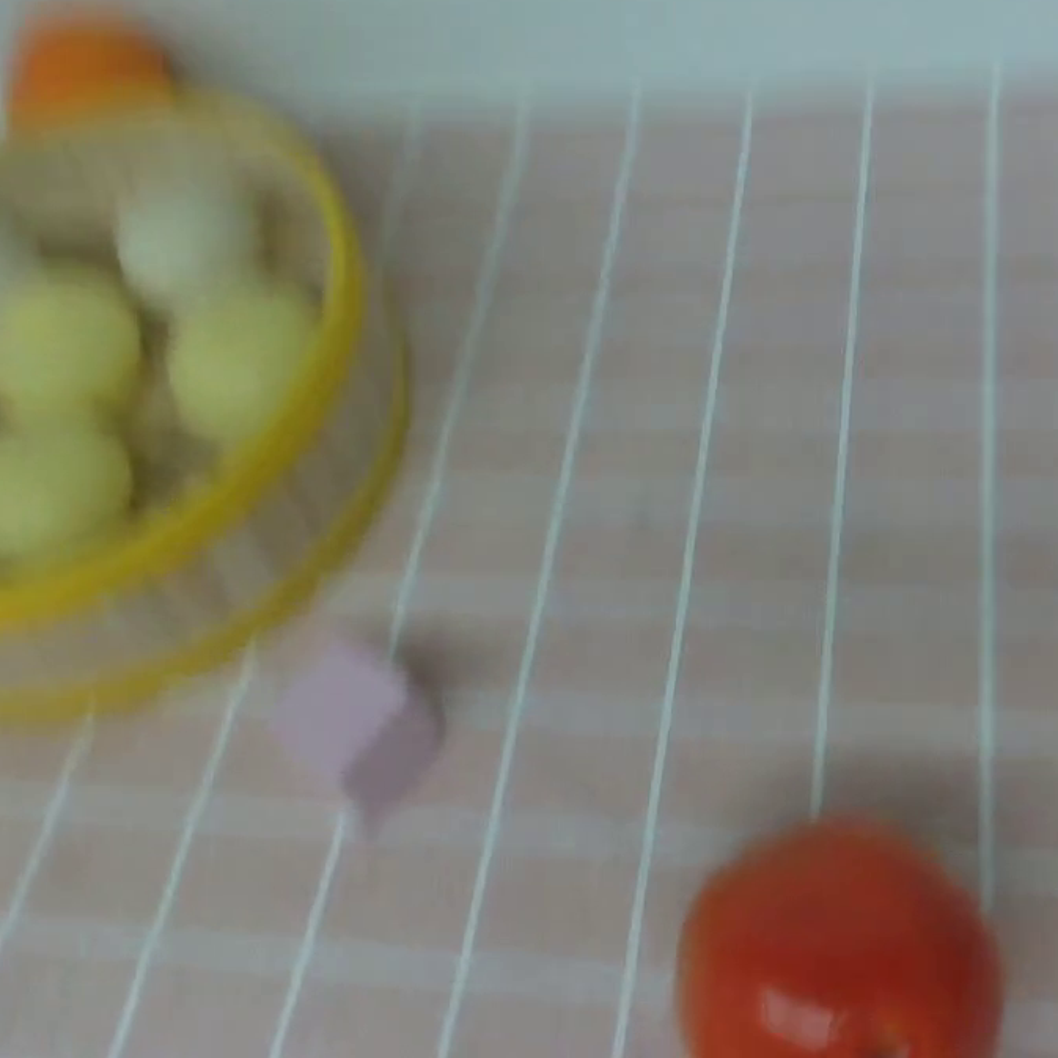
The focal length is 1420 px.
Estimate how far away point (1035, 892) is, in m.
0.40
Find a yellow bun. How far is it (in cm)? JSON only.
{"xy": [58, 356], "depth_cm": 48.7}
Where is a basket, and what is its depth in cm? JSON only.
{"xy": [58, 643], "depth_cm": 43.3}
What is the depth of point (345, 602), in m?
0.51
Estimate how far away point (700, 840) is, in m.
0.43
